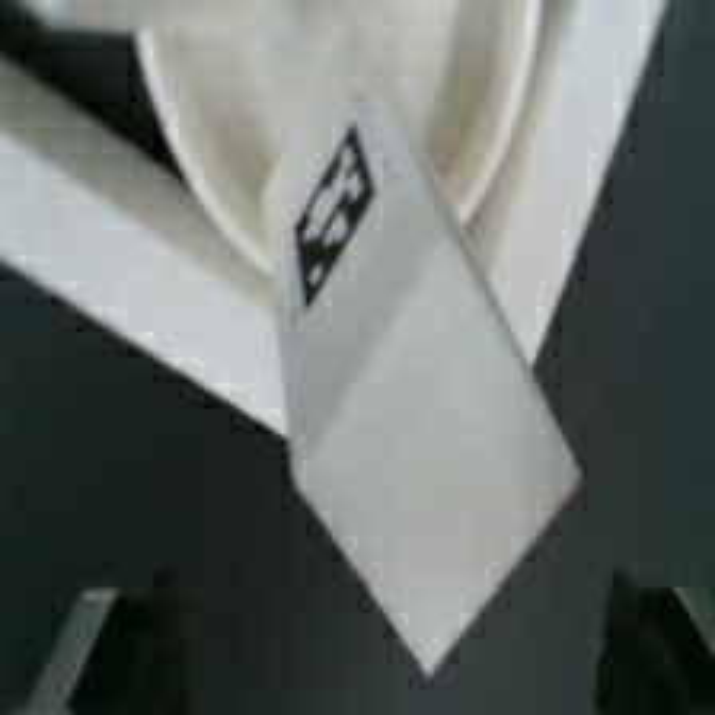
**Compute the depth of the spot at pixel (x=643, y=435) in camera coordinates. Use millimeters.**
195 mm

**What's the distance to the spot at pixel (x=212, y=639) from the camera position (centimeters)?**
20.9 cm

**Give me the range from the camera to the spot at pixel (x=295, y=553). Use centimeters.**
20.1 cm

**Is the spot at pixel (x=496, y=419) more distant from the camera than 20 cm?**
No

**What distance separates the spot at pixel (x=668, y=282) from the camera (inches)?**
7.1 in

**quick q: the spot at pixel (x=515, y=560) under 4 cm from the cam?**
No

